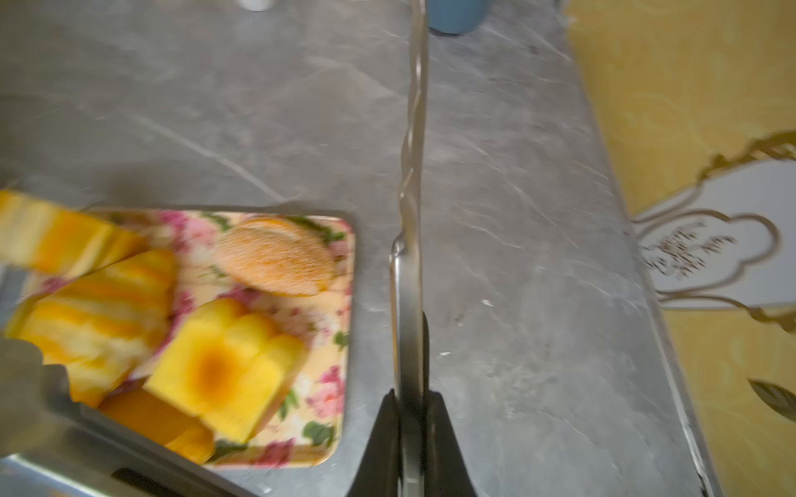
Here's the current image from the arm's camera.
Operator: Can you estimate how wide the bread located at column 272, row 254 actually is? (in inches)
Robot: 3
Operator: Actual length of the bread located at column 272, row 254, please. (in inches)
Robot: 4
